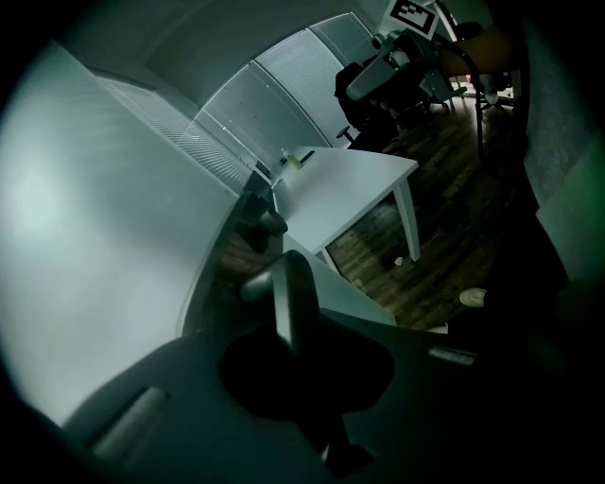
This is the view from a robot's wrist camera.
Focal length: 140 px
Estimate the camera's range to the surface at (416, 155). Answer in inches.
Approximately 47.9 inches.
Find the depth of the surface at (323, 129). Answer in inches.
Maybe 82.3 inches.
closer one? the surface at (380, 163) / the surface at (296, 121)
the surface at (380, 163)
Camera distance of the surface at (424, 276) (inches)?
I'd say 29.0 inches.
